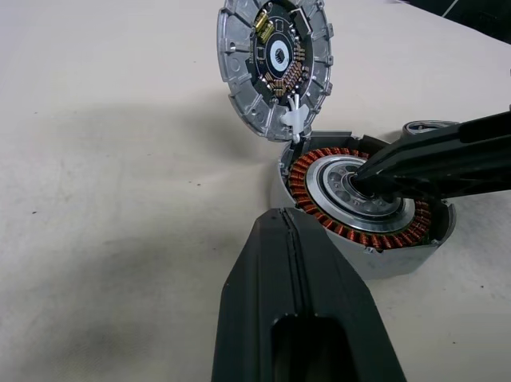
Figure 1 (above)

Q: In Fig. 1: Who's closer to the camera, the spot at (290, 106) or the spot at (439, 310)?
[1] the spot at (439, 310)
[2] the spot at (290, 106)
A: 1
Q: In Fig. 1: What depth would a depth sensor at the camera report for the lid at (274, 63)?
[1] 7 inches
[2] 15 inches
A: 1
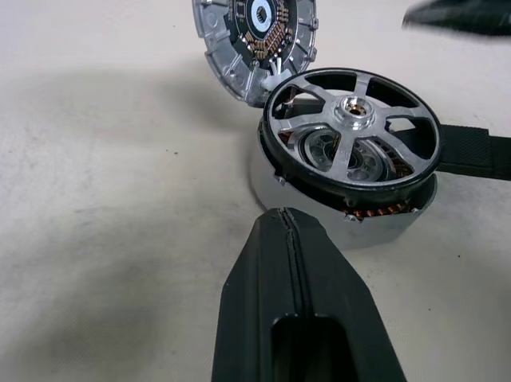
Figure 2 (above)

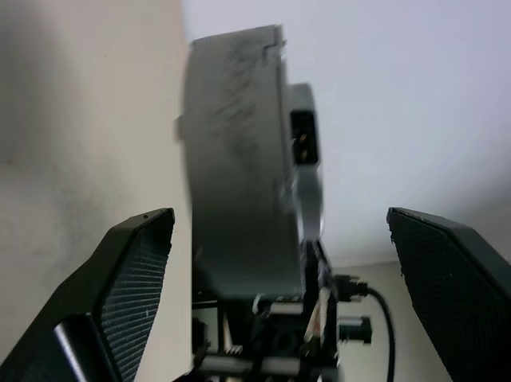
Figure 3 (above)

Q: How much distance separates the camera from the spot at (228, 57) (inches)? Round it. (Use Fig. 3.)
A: 4 inches.
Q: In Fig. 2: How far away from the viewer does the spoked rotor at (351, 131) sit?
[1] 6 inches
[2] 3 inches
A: 1
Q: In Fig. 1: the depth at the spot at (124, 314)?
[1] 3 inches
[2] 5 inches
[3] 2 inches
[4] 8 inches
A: 2
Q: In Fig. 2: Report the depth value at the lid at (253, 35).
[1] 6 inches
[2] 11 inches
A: 1
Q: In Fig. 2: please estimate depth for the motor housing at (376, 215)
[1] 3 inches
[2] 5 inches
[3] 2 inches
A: 2
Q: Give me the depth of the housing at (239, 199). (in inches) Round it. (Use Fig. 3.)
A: 3 inches.
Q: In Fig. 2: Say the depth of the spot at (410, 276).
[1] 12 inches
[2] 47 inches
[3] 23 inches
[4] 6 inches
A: 4
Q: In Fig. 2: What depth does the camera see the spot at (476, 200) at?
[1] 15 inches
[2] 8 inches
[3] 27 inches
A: 2
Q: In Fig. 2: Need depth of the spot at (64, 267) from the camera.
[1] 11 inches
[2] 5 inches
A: 2
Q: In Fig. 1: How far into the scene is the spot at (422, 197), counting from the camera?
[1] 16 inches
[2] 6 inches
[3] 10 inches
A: 2
